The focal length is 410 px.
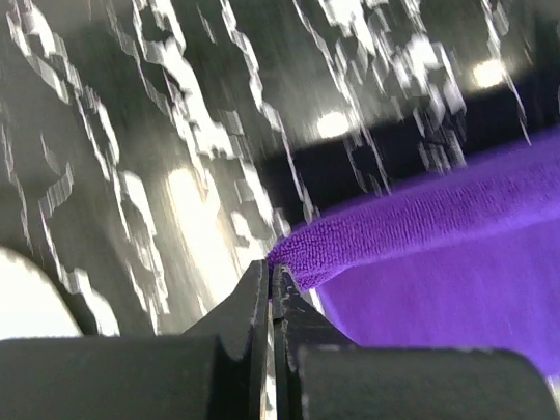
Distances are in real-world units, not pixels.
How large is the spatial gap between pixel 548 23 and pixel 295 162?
0.160 m

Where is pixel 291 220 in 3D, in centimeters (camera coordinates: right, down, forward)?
(0.7, 0.6, 24.9)

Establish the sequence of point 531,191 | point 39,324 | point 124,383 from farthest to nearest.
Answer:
point 39,324 > point 531,191 > point 124,383

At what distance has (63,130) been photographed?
0.227 m

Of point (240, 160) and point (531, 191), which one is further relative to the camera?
point (240, 160)

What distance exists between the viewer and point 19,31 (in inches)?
8.34

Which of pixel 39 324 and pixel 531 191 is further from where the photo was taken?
pixel 39 324

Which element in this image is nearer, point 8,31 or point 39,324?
point 8,31

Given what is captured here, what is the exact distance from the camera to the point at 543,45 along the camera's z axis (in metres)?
0.229

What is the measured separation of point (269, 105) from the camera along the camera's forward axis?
230 mm

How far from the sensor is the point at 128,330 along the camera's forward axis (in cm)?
26.4

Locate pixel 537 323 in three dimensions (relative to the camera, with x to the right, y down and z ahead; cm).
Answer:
(16.8, 7.4, 26.0)

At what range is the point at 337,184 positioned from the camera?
0.244 m

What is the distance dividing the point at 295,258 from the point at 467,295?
0.158 metres

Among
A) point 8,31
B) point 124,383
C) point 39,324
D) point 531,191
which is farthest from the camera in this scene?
point 39,324

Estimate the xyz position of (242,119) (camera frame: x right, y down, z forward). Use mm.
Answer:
(-22, -51, 231)

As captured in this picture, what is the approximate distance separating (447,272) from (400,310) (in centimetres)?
3.7

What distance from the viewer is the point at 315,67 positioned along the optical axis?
0.226m

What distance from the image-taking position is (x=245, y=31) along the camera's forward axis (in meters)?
0.219

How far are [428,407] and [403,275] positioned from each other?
0.225 m

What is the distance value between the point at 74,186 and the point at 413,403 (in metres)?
0.245

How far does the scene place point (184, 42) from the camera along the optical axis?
21.8cm

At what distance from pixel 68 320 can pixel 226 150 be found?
0.147 m
